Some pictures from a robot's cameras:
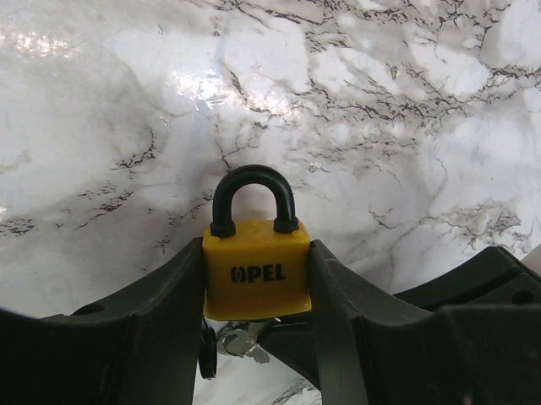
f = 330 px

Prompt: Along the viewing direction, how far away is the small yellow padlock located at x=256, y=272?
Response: Roughly 13.3 cm.

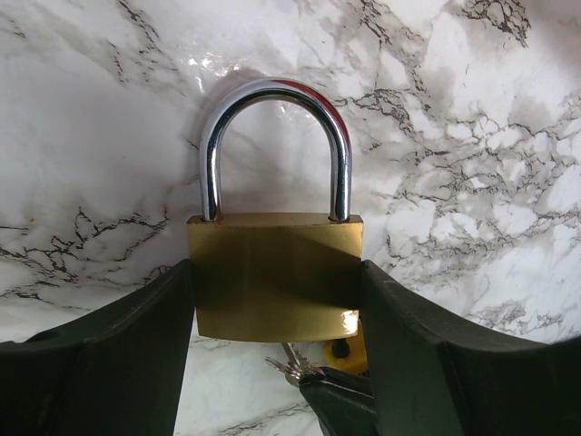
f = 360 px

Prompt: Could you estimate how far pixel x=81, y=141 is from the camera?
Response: Somewhere near 11.2 cm.

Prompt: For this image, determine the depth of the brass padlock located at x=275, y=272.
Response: The camera is 13.3 cm from the brass padlock located at x=275, y=272.

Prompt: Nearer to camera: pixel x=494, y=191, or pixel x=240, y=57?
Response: It's pixel x=240, y=57.

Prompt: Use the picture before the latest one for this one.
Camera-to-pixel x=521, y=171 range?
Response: Pixel x=521, y=171 sits about 26.7 cm away.

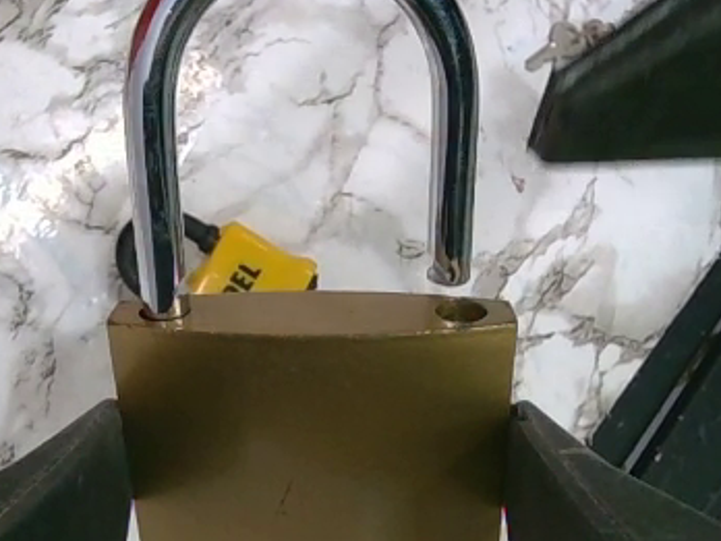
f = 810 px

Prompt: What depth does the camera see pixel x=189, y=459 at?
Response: I'd say 13.6 cm.

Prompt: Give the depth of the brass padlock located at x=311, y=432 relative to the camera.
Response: Estimated at 13.2 cm.

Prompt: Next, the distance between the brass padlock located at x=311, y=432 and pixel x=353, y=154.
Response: I get 21.3 cm.

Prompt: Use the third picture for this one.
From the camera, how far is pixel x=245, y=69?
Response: 31.7 cm, roughly.

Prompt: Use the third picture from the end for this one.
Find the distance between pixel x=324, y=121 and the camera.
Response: 16.6 cm, roughly.

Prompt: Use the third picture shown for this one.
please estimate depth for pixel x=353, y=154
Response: Maybe 33.3 cm.

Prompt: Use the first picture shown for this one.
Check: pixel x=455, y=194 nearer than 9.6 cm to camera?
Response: no

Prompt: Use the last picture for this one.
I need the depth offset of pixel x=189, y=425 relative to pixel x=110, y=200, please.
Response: Depth difference is -14.9 cm.

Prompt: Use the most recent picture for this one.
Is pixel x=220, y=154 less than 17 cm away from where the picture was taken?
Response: no

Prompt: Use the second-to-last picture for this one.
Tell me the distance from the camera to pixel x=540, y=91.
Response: Roughly 22.6 cm.

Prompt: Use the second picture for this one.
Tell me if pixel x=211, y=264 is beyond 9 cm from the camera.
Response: yes

